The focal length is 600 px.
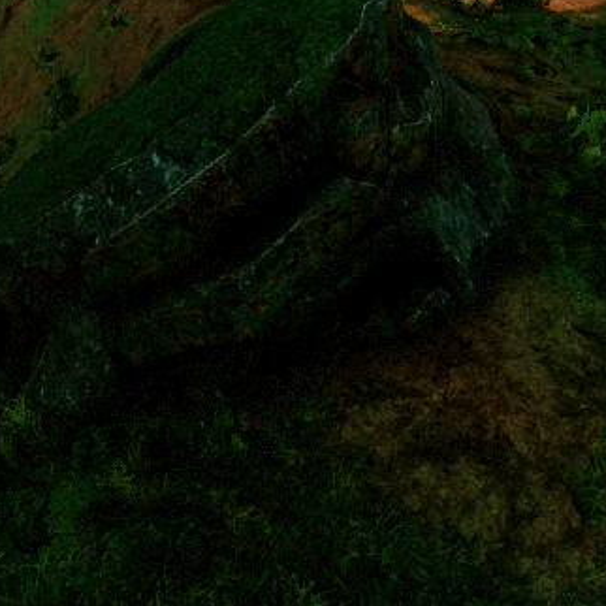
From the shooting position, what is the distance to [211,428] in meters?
3.97

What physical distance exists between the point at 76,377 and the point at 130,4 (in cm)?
679

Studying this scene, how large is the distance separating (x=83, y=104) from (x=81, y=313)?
230 inches

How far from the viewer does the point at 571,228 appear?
4.66 m

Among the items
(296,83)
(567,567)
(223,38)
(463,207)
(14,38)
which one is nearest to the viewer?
(296,83)

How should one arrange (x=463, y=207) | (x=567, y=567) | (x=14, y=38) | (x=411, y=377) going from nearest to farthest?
1. (x=567, y=567)
2. (x=411, y=377)
3. (x=463, y=207)
4. (x=14, y=38)

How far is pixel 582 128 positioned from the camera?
15.8ft

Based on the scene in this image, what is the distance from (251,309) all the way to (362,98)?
1368 mm

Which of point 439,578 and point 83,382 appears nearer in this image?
point 439,578

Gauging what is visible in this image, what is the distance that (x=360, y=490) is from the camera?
357 centimetres

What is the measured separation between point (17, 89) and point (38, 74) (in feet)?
2.13

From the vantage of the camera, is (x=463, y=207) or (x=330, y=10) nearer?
(x=330, y=10)

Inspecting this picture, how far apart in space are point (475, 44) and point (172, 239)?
4.88m

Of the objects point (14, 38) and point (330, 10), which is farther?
point (14, 38)

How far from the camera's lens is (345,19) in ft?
10.2

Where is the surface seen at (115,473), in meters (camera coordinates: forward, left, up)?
(3.77, 1.14, -0.99)

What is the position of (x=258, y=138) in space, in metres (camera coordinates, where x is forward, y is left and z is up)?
(3.08, 0.24, 0.87)

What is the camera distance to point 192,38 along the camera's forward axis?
4.42m

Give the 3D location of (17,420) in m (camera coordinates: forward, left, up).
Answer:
(4.14, 1.96, -0.79)

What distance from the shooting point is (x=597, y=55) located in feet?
21.3

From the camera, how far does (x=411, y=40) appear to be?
419 cm

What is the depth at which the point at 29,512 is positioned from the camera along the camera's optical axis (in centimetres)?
396

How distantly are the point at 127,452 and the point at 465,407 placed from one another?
6.90 ft
